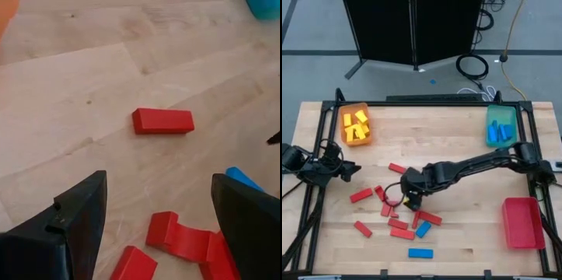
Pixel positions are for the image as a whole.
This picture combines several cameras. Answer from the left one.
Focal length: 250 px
### Quick one: depth of the single red block @ (163, 120) in centimeters? Answer in a sentence.
Its depth is about 28.1 centimetres.

### Which one's nearer, the surface at (121, 258) or the surface at (267, 264)? Tell me briefly.
Should be the surface at (267, 264).

### How far from the single red block @ (163, 120) is the surface at (144, 97) in centimeters? Tell me briefly.
Somewhere around 3.8 centimetres.

### Which is further into the scene, the surface at (23, 153) or the surface at (144, 97)? Tell me briefly.
The surface at (144, 97), by depth.

### Estimate how far from the lens the surface at (128, 104) is. (Unit: centimeters) Answer in a sentence.
I'd estimate 27.9 centimetres.

